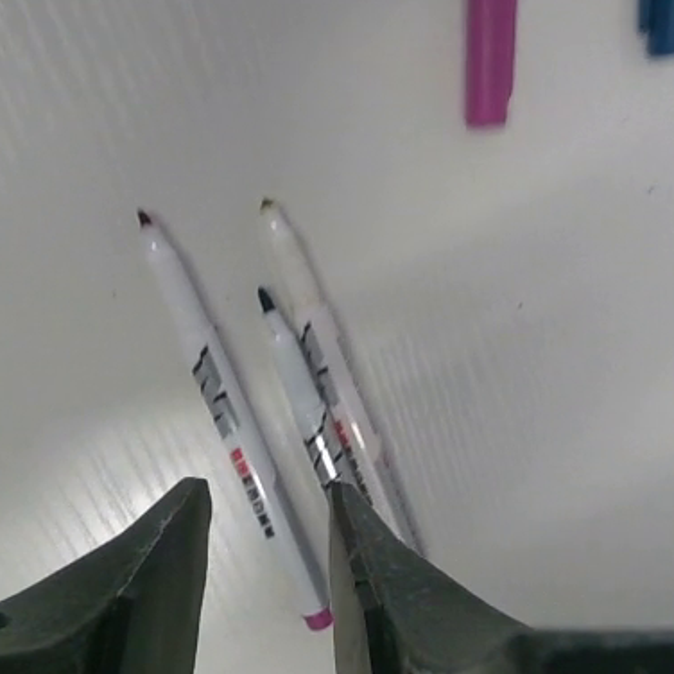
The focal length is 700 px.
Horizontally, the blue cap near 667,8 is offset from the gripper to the right.
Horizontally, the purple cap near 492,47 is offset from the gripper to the right.
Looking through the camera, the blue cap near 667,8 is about 18.3 cm away.
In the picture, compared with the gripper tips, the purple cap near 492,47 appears higher.
